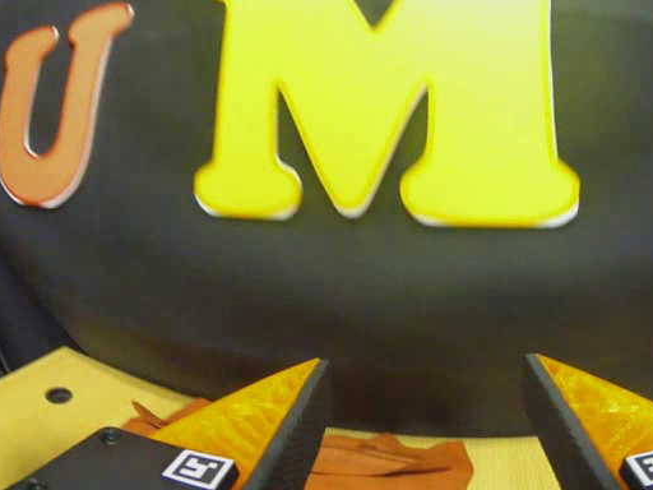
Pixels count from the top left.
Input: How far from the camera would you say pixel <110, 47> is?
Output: Roughly 406 millimetres from the viewpoint.
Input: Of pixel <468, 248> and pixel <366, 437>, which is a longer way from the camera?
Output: That would be pixel <366, 437>.
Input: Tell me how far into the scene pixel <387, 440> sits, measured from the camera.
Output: That's 468 millimetres.
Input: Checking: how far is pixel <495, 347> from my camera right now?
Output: I'd say 363 millimetres.
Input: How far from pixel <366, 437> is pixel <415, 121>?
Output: Roughly 443 millimetres.
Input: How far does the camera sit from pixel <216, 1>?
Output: Roughly 355 millimetres.
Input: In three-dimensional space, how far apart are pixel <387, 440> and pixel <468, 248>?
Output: Roughly 320 millimetres in a straight line.
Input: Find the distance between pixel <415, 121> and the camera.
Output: Maybe 316 millimetres.
